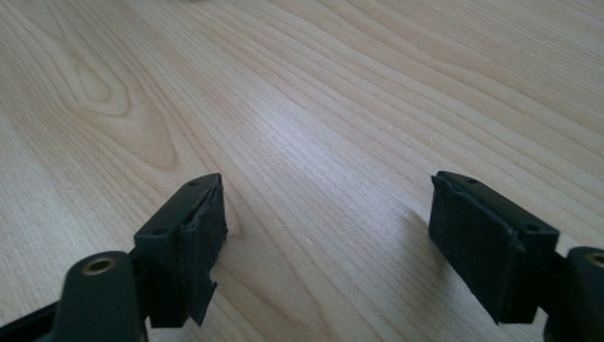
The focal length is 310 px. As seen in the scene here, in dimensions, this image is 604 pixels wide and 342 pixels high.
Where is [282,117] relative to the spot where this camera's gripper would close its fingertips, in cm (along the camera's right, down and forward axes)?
(-1.7, -2.9, 1.8)

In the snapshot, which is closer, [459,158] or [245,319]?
[245,319]

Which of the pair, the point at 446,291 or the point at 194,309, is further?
the point at 446,291

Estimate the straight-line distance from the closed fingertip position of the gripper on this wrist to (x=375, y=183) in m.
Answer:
0.019

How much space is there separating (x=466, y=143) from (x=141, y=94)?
0.140m

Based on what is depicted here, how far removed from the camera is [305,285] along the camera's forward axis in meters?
0.097

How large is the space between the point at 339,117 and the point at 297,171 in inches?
1.24

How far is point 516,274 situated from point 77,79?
0.586 ft

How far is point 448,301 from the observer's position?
0.094 meters

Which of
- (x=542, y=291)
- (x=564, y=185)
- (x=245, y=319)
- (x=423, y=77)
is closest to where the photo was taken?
(x=542, y=291)

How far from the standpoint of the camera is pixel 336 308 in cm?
9.4

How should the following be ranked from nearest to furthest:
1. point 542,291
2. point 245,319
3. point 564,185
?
point 542,291 < point 245,319 < point 564,185

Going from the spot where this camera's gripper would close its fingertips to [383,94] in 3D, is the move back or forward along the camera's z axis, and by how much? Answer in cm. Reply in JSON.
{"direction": "forward", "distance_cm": 2.4}

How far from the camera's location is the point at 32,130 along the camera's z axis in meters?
0.127

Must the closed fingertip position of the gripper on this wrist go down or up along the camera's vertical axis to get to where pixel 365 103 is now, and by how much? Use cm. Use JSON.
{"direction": "up", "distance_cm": 3.6}

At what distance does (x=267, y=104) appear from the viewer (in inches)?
5.27

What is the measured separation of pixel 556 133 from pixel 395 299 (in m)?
0.098

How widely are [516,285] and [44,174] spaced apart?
0.501 ft

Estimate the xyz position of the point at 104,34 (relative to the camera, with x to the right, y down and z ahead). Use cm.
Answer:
(-10.1, -7.0, 15.8)

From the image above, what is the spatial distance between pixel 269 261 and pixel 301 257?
10 mm

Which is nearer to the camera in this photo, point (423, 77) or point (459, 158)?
point (459, 158)

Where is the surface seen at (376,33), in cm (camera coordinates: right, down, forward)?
(3.8, -7.0, 15.8)

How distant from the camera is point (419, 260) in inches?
3.96

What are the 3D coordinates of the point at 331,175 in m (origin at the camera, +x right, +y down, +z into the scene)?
(0.011, 0.002, 0.116)

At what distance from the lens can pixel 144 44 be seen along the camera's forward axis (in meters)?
0.154

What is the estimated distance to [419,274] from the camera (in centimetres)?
9.8

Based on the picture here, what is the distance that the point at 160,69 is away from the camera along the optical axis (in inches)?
5.72
